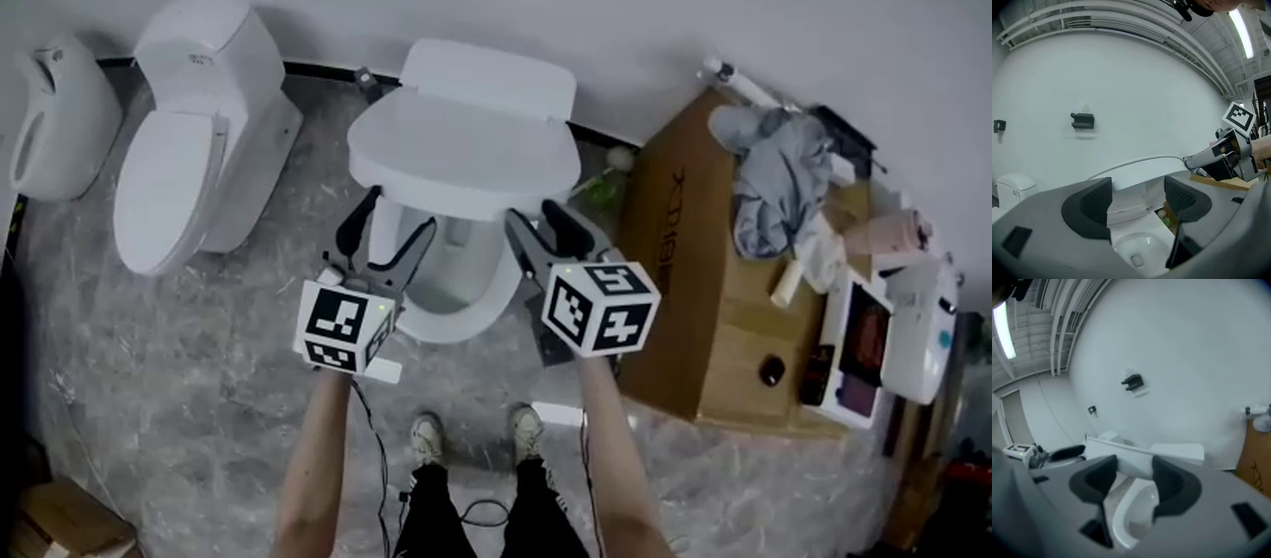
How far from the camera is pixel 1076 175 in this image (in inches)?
23.76

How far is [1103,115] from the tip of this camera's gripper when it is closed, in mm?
685

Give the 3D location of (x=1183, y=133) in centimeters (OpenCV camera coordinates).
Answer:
(67.8, -7.3, 93.5)

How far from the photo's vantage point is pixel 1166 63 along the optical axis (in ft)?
3.143

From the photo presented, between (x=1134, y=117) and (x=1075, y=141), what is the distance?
55.9 cm

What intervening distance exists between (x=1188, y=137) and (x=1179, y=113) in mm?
362

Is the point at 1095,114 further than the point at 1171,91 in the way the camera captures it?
No

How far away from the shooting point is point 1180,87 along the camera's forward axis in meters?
0.990

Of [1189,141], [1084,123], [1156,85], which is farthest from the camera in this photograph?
[1189,141]

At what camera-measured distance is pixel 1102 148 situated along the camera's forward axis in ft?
2.216

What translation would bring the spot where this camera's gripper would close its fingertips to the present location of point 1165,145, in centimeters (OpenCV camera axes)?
(34.2, 1.8, 73.2)

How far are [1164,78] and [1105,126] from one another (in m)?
1.003

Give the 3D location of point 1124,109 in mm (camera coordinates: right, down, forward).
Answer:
(-71, -280, 737)

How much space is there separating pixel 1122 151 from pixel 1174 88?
1.088 meters

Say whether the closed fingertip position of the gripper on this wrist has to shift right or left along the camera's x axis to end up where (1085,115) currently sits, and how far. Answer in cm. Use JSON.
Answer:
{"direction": "left", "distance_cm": 35.9}

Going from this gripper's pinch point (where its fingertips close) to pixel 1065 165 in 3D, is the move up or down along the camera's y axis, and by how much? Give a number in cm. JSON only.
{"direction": "down", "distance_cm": 16.3}

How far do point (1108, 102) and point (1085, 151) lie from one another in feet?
1.511

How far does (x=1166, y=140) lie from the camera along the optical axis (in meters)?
0.849

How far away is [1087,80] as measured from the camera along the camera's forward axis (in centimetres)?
64.9

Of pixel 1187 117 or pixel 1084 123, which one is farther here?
pixel 1187 117

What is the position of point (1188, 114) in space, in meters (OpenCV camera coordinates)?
(0.826, -0.362, 0.993)

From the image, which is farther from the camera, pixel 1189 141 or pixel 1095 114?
pixel 1189 141

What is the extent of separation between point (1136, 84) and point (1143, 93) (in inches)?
5.06

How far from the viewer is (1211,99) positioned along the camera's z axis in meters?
1.344

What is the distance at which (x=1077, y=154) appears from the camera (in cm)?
61.6

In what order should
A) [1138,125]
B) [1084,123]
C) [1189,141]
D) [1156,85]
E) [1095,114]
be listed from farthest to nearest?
[1189,141]
[1156,85]
[1138,125]
[1095,114]
[1084,123]

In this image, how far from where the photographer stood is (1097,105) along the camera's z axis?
67.3cm
